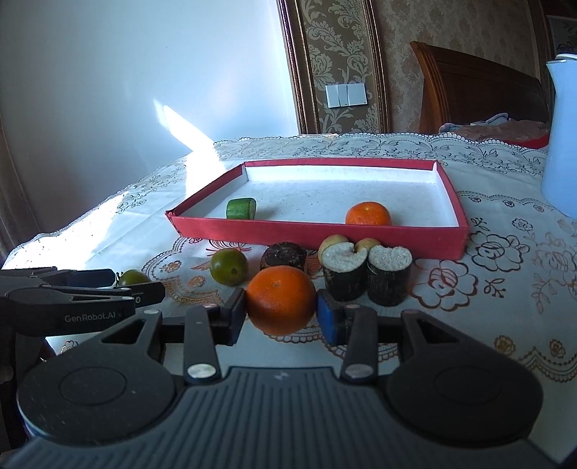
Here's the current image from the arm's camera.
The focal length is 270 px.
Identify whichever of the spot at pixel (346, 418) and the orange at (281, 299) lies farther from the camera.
The orange at (281, 299).
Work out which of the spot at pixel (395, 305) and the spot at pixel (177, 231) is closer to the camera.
The spot at pixel (395, 305).
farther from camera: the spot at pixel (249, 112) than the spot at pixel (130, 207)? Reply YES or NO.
YES.
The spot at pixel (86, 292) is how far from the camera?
14.1 cm.
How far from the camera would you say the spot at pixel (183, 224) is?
29.7 cm.
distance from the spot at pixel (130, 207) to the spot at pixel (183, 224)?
24.4 cm.
